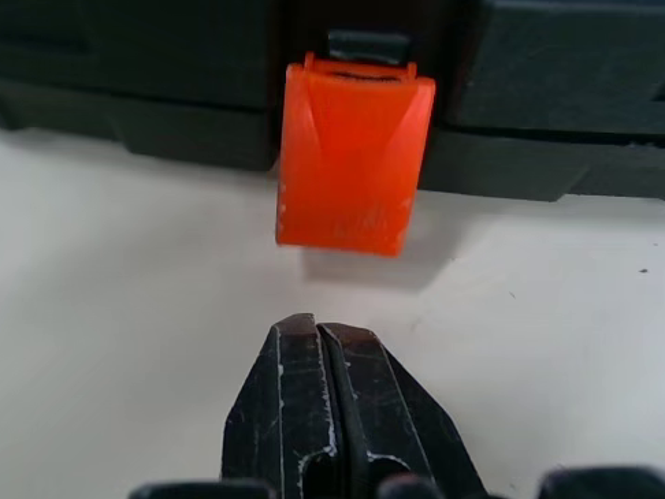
Before the grasp: does the orange latch near (352, 159) fit within a 5.6 centimeters grip aperture?
yes
Work out how far the orange latch near (352, 159) is from the camera's viewpoint. I need it in cm.
9.5
